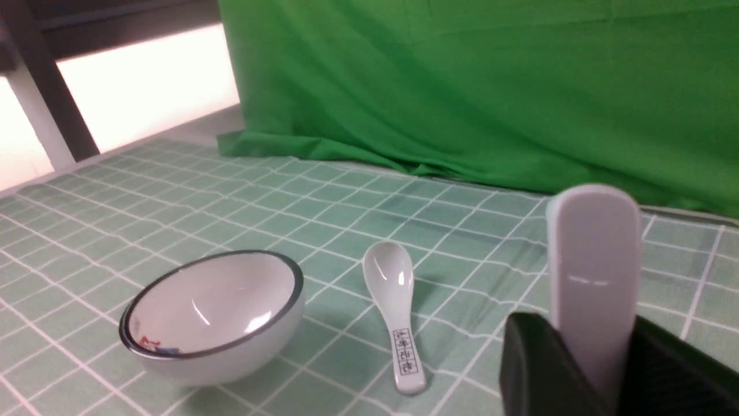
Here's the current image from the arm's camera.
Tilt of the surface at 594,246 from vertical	21°
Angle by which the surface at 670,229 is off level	0°
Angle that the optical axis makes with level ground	26°
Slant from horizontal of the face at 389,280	24°
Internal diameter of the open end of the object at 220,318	0.10 m
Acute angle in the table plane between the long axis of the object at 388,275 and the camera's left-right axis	80°
